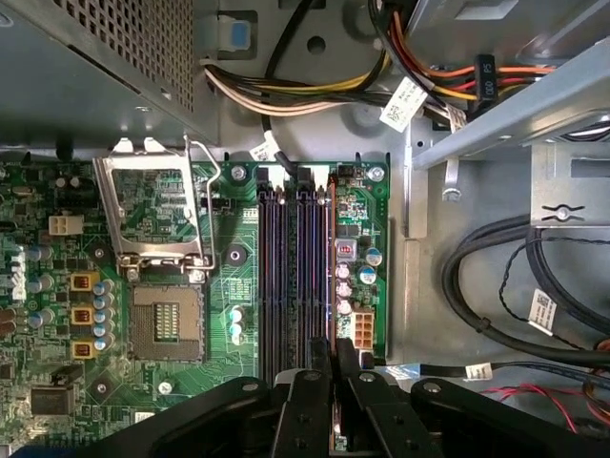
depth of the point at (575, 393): 20.1 cm.
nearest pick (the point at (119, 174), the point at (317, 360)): The point at (317, 360).
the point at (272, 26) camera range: 20.5 cm.
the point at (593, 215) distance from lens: 15.2 cm.
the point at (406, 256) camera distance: 21.0 cm.
